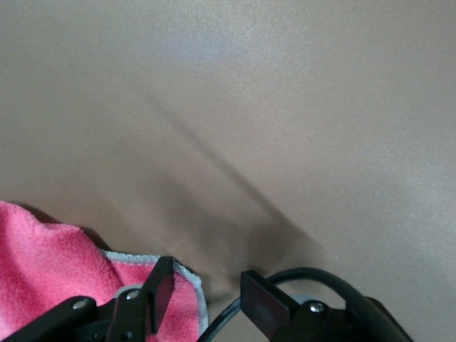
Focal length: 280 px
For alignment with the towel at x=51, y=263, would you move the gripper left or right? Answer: Left, as far as I can tell.
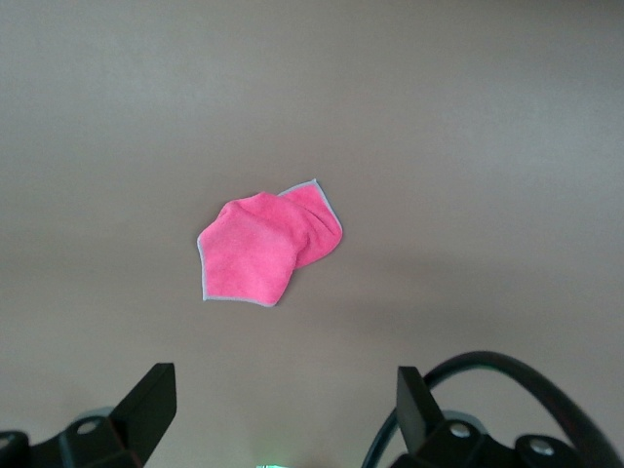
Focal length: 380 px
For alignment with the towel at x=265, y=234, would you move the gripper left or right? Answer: Left, as far as I can tell.
